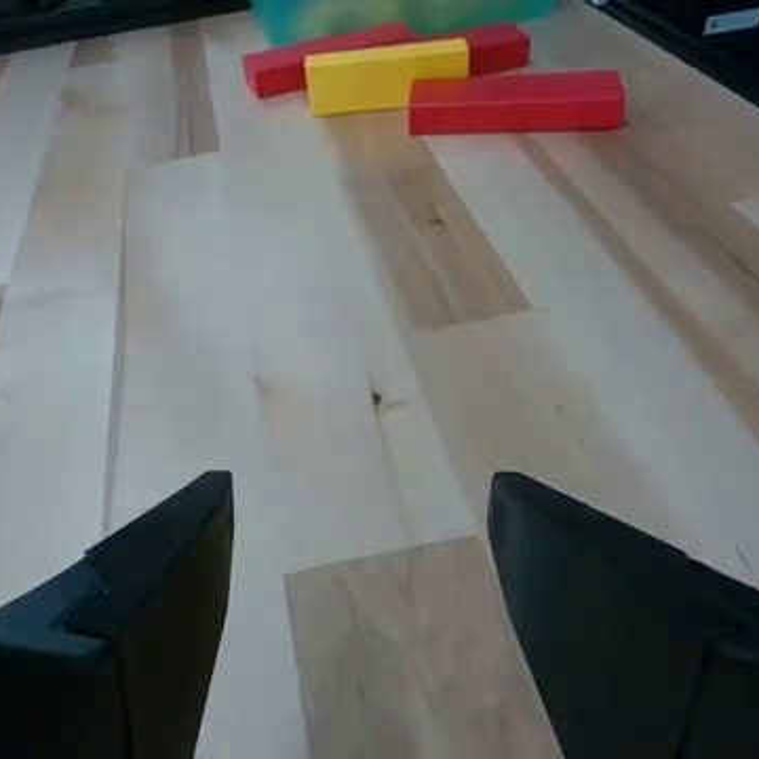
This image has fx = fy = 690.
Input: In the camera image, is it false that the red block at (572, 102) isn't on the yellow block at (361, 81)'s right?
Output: Yes
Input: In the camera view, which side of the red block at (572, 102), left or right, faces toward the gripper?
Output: Left
